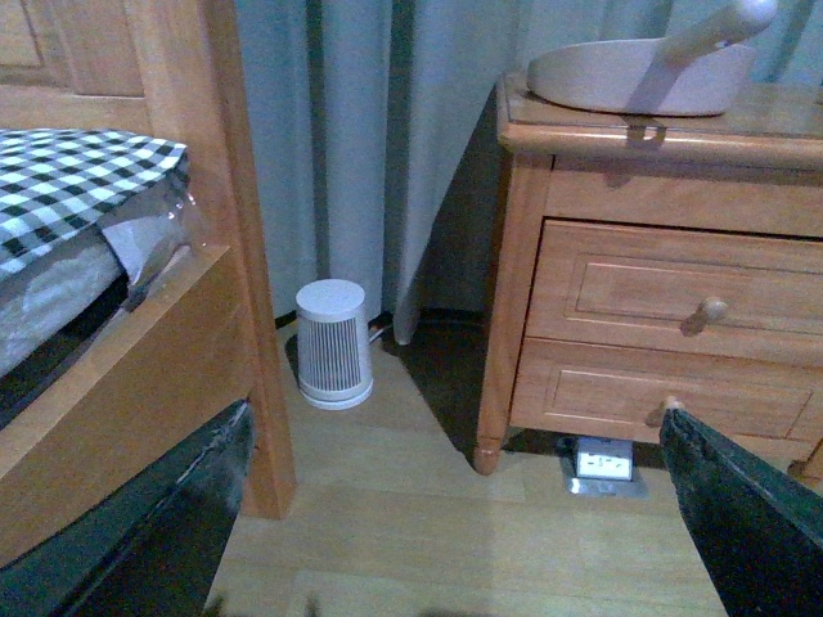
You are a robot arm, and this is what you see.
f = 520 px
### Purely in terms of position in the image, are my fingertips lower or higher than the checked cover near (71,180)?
Lower.

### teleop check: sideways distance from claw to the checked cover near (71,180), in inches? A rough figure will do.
Left: 9 in.

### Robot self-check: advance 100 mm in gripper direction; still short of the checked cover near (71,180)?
Yes.

